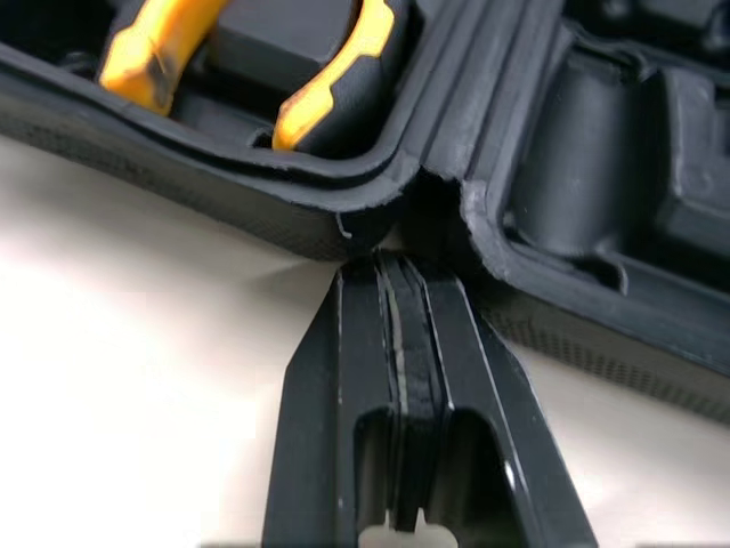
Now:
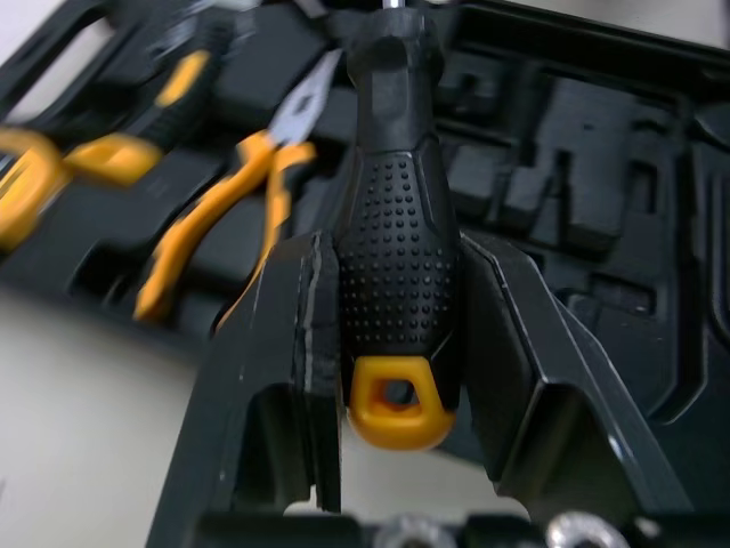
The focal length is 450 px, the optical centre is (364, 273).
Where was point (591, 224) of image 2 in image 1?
out of view
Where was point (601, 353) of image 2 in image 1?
on the gripper
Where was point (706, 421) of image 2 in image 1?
out of view
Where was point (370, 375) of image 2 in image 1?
moved
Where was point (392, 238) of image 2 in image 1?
moved
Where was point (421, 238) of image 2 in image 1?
moved
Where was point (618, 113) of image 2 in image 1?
out of view
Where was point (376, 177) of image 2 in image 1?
moved
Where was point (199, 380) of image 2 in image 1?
on the gripper
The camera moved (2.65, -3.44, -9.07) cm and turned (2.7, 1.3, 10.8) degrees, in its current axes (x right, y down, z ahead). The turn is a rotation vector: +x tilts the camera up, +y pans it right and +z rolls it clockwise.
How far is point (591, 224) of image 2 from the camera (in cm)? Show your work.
Same point in image 1: out of view, so can't triangulate
Depth ≈ 19.2 cm
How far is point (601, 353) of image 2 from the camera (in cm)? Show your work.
Same point in image 1: it moves with the camera, so can't triangulate
Depth ≈ 5.8 cm
